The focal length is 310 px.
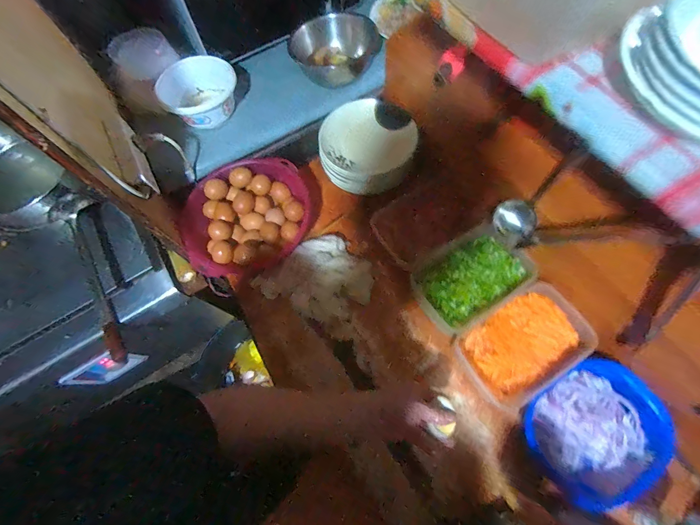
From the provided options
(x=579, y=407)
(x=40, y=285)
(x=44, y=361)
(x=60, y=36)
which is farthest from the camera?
(x=40, y=285)

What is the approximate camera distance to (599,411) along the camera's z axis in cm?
54.0

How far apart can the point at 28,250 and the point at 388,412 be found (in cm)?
98.5

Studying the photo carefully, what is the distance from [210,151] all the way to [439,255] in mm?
550

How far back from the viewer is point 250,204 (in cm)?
68.5

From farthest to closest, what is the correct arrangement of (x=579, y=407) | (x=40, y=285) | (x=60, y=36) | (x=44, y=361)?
(x=40, y=285) → (x=44, y=361) → (x=60, y=36) → (x=579, y=407)

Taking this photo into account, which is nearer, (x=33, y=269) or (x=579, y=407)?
(x=579, y=407)

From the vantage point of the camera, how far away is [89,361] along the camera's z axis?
0.787 metres

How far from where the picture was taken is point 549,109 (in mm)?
301

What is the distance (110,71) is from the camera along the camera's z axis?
0.699 metres

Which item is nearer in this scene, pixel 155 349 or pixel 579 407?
pixel 579 407

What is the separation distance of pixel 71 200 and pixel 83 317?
0.302 meters

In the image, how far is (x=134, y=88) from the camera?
726 mm

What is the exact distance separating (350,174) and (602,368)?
627mm

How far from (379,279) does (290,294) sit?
194 mm

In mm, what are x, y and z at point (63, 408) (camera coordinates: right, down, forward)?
(-700, 357, 768)

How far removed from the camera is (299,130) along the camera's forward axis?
2.541ft

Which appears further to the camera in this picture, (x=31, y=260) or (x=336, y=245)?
(x=31, y=260)

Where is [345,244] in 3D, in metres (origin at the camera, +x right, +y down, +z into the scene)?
(-0.010, -0.040, 0.709)

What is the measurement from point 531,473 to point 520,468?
17 millimetres

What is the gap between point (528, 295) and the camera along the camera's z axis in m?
0.625

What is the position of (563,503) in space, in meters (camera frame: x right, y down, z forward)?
(0.345, 0.389, 0.509)

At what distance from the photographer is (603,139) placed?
0.898 ft
